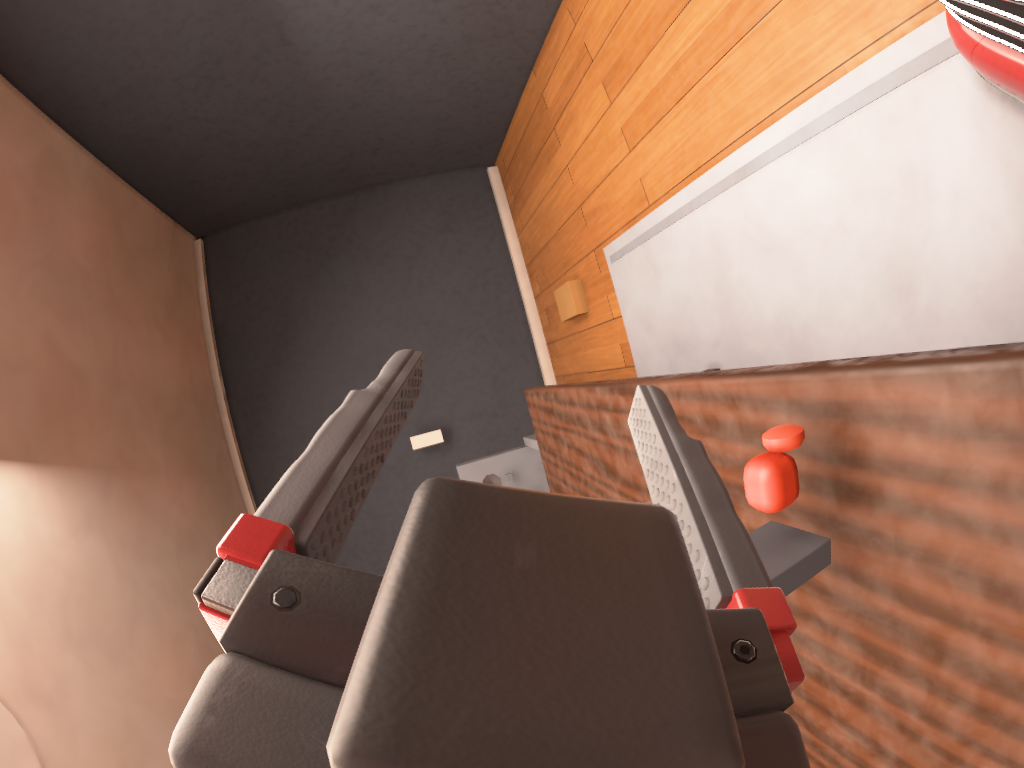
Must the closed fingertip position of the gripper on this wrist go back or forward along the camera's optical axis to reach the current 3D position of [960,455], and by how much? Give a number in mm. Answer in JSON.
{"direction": "forward", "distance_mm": 65}

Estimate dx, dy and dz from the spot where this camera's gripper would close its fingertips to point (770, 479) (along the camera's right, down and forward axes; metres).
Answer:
(0.225, 0.084, 0.180)

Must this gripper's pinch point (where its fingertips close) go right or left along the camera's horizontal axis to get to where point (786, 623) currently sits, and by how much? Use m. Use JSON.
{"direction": "right", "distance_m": 0.046}

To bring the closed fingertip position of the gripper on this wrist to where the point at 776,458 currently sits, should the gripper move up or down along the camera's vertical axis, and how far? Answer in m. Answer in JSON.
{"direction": "down", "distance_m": 0.067}

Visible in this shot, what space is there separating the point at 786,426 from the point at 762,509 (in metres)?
0.084

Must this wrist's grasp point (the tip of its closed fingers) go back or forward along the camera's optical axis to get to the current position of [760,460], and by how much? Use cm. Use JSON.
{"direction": "forward", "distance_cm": 19.9}

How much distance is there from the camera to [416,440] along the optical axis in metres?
3.422

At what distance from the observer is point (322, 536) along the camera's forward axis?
0.082 m

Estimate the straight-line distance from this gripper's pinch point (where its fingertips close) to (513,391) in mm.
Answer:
3613

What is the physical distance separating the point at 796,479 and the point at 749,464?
49 mm

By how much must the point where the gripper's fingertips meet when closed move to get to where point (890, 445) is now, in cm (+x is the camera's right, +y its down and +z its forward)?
(34.7, 5.6, 14.1)

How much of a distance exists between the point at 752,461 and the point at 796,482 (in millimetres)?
49

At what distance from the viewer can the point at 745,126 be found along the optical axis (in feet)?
3.753

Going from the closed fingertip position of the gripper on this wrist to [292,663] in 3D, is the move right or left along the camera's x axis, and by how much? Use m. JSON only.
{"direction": "left", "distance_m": 0.034}

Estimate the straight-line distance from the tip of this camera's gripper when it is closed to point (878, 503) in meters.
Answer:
0.410

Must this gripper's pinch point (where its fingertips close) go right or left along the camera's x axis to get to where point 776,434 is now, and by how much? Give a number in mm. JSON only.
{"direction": "right", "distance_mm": 241}

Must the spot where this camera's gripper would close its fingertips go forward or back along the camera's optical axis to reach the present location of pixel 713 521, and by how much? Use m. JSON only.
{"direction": "back", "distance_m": 0.074}

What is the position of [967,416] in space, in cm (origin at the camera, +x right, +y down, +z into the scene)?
(36.4, 2.6, 22.4)

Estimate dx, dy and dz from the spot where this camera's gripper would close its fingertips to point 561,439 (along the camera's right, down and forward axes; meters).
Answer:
(0.144, 0.167, 1.177)

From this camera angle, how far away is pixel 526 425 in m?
3.797
